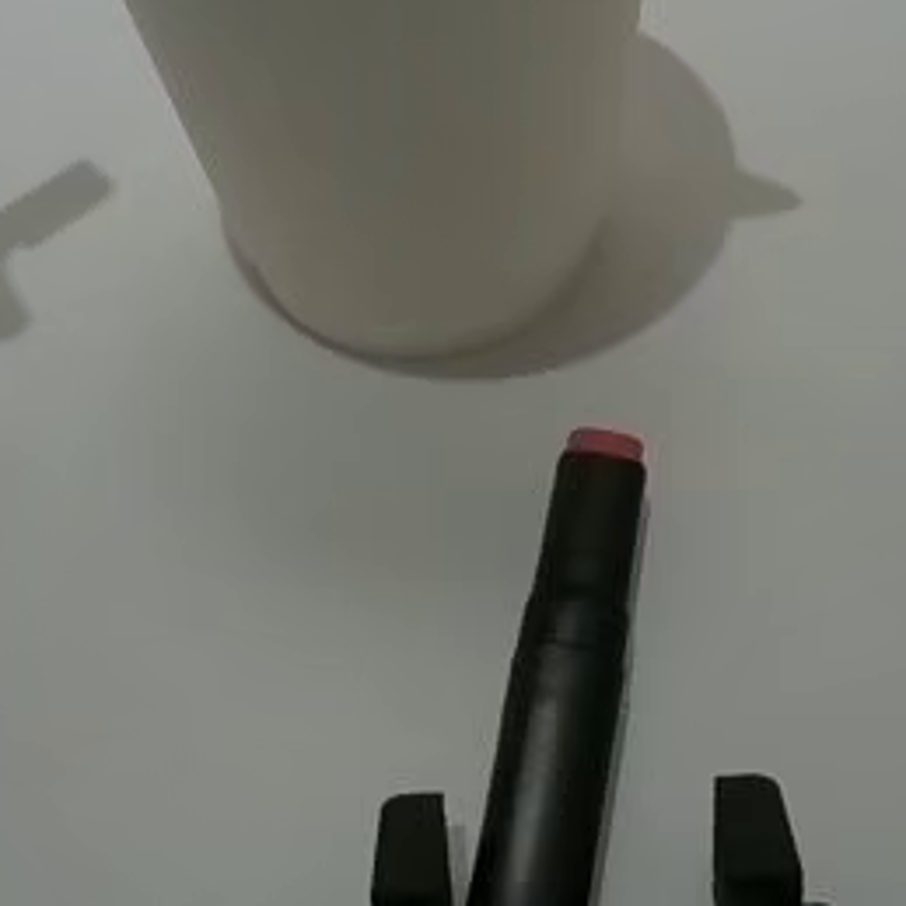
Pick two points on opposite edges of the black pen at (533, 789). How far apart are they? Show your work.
Real size ≈ 1.6 cm
Edge pixels: (490, 783), (611, 802)
Size in pixels = √((611 − 490)² + (802 − 783)²) = 122 px
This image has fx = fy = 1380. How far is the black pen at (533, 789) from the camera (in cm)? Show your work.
Distance from the camera = focal length × real size / size in pixels = 1380 × 1.6 / 122 = 18.1 cm
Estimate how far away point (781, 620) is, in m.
0.208
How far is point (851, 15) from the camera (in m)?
0.277
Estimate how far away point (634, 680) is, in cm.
20.2
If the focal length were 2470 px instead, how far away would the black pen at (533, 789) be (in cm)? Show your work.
Distance from the camera = focal length × real size / size in pixels = 2470 × 1.6 / 122 = 32.4 cm
